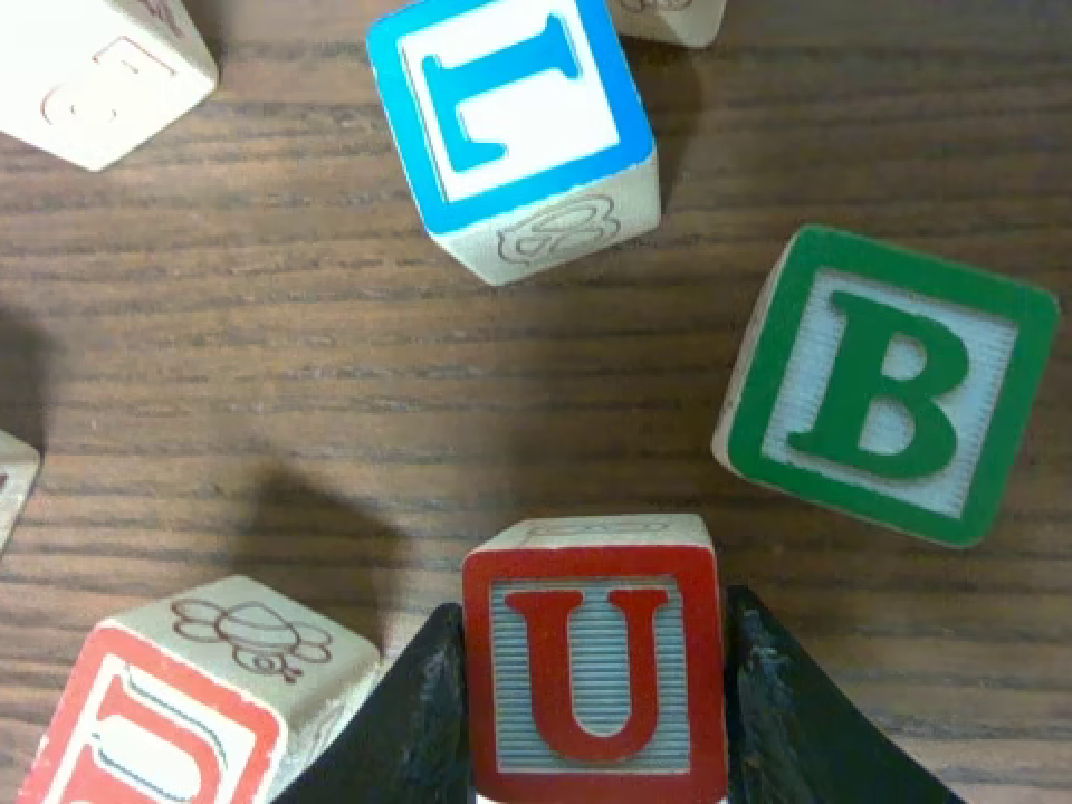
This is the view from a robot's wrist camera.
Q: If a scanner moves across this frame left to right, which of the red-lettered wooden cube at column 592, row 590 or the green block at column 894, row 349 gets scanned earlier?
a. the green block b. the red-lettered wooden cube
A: b. the red-lettered wooden cube
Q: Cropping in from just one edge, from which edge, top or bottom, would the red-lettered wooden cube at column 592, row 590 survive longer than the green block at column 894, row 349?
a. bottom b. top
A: b. top
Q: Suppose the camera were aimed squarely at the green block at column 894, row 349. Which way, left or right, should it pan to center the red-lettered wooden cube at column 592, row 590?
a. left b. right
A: a. left
